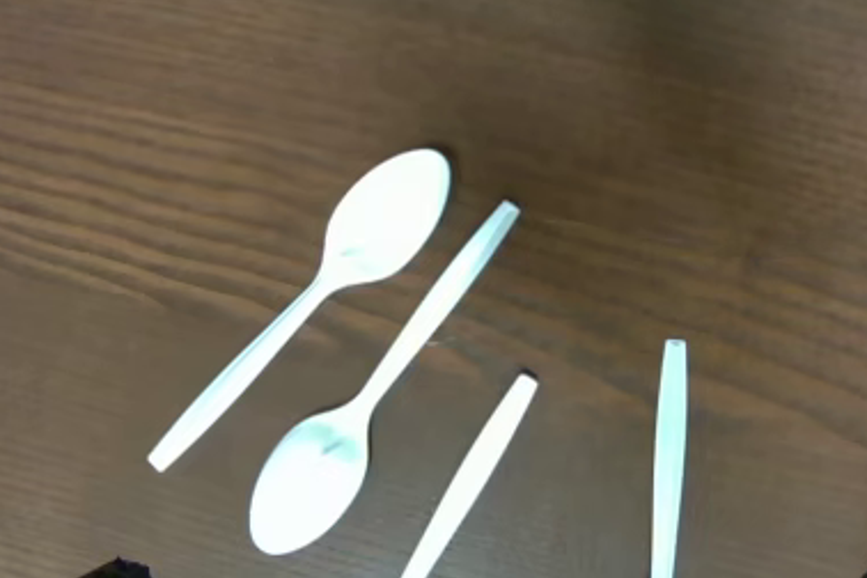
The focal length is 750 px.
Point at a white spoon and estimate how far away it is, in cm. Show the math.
Pixel: (313, 475)
Endpoints: (263, 550), (475, 231)
Size in the image = √((475 − 263)² + (550 − 231)²) = 383 px
Real size ≈ 15.2 cm
Distance = focal length × real size / size in the image = 750 × 15.2 / 383 = 29.8 cm
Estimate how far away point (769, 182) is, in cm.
30.4
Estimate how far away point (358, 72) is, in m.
0.315
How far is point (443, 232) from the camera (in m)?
0.305
